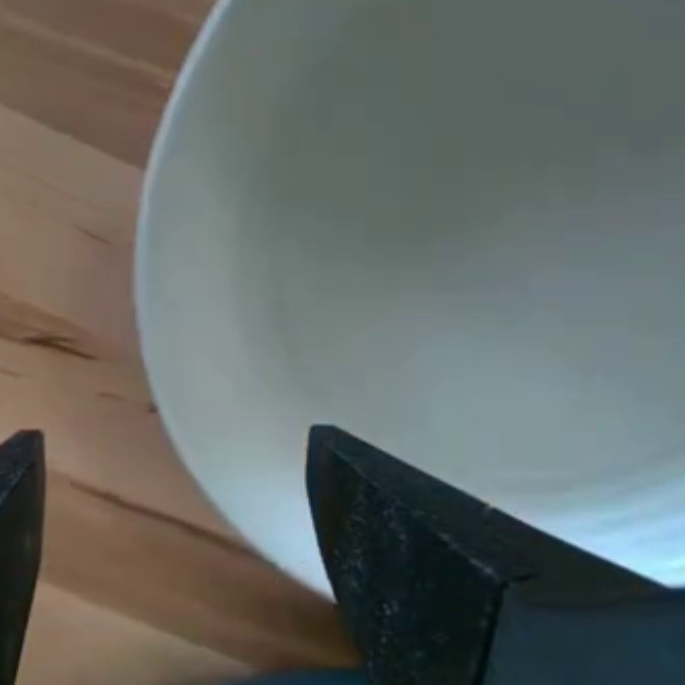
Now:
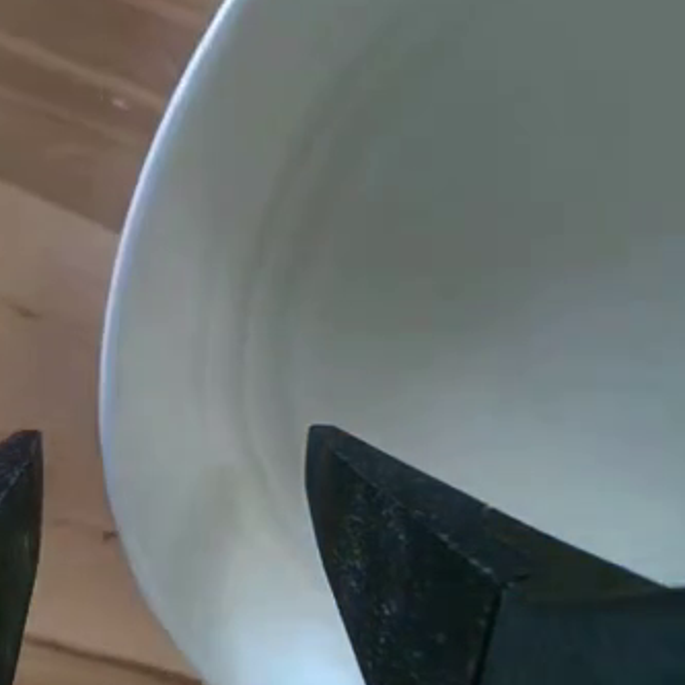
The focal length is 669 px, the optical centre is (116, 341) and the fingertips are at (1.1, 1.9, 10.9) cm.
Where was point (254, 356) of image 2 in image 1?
[257, 282]
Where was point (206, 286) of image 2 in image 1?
[217, 230]
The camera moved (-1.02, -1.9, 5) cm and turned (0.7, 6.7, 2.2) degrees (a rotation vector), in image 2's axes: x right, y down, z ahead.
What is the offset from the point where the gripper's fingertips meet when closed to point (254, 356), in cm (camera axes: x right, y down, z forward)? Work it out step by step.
Match in image 1: (257, 282)
Lens distortion: small
Corrected for the turn = (257, 282) rotated by (-0.7, -6.7, -2.2) degrees = (175, 287)
Parallax in x = 175 - 254 = -79 px
Pixels from centre = 175 - 116 = 59 px
Depth = (focal length · move right - pixels from centre · move ahead) / parallax = (669 · (-1.02) - 59 · 5) / (-79) = (-682.38 - 295) / (-79) = -977.38 / (-79) = 12.4 cm
Right of the camera = (x - centre x) · depth / focal length = (254 - 116) · 12.4 / 669 = 2.6 cm
Down from the camera = (y - centre y) · depth / focal length = (356 - 341) · 12.4 / 669 = 0.3 cm
From the fingertips = (right, down, depth) - fingertips = (2.6, 0.3, 12.4) - (1.1, 1.9, 10.9) = (1.5, -1.6, 1.5) cm
Between the fingers? no
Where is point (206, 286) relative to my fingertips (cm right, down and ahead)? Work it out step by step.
Match in image 1: (217, 230)
Lens distortion: small
Corrected for the turn = (217, 230) rotated by (-0.7, -6.7, -2.2) degrees = (134, 237)
Parallax in x = 134 - 206 = -72 px
Pixels from centre = 134 - 116 = 18 px
Depth = (focal length · move right - pixels from centre · move ahead) / parallax = (669 · (-1.02) - 18 · 5) / (-72) = (-682.38 - 90) / (-72) = -772.38 / (-72) = 10.7 cm
Right of the camera = (x - centre x) · depth / focal length = (206 - 116) · 10.7 / 669 = 1.4 cm
Down from the camera = (y - centre y) · depth / focal length = (286 - 341) · 10.7 / 669 = -0.9 cm
From the fingertips = (right, down, depth) - fingertips = (1.4, -0.9, 10.7) - (1.1, 1.9, 10.9) = (0.3, -2.8, -0.2) cm
Between the fingers? no
